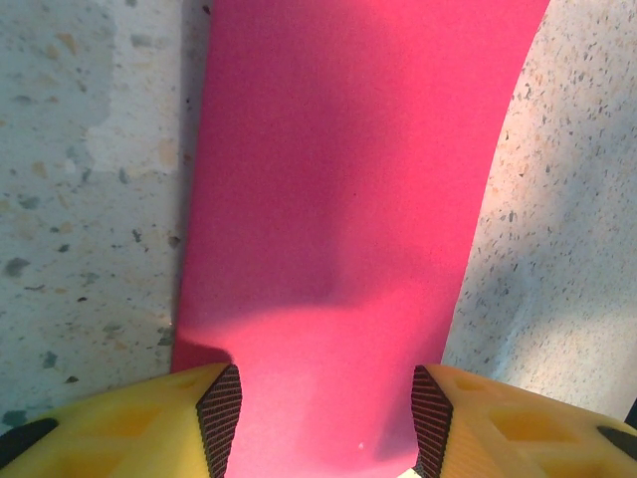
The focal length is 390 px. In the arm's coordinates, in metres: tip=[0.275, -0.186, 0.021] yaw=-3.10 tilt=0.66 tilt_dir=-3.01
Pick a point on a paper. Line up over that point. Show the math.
Paper: at (338, 199)
Spot straight below the gripper: (296, 354)
Offset right in the image ≈ 0.014 m
Offset up in the image ≈ 0.039 m
Image right, in the arm's axes = (cos(yaw), sin(yaw)) = (cos(-3.10), sin(-3.10)) = (-0.999, -0.042)
Image up, in the arm's axes = (-sin(yaw), cos(yaw)) = (0.042, -0.999)
Move = offset right × image right + offset up × image up = 0.014 × (-0.999, -0.042) + 0.039 × (0.042, -0.999) = (-0.012, -0.040) m
Goal = tip + move = (0.275, -0.186) + (-0.012, -0.040) = (0.263, -0.226) m
Length of the move = √((-0.012)² + (-0.040)²) = 0.042 m
Lined up to begin with (within 0.02 m)? 0.042 ≥ 0.02, so no
